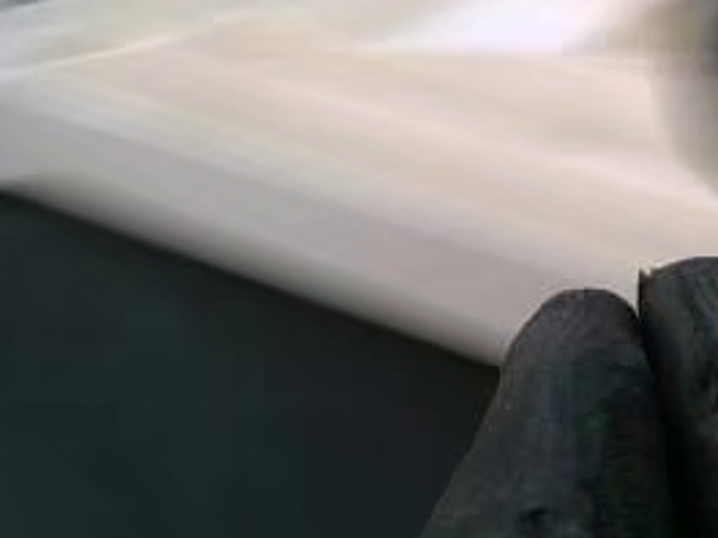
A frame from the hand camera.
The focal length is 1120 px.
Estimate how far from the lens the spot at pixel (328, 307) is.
Around 29.8 cm.
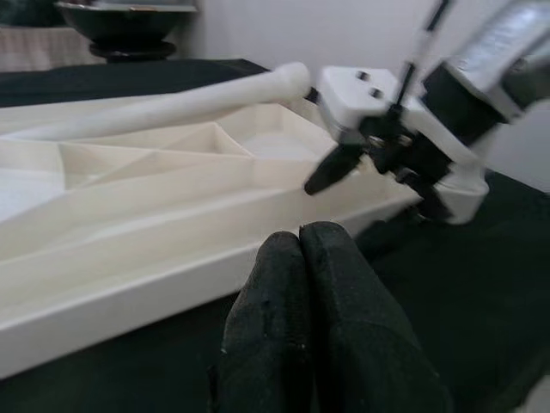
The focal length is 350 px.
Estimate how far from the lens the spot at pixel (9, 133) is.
Around 35.0 cm.
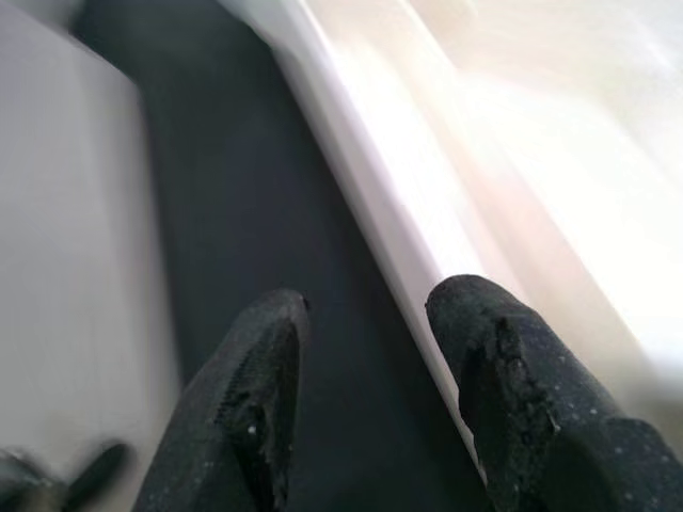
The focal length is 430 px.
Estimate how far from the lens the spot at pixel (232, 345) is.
Around 7.3 cm.
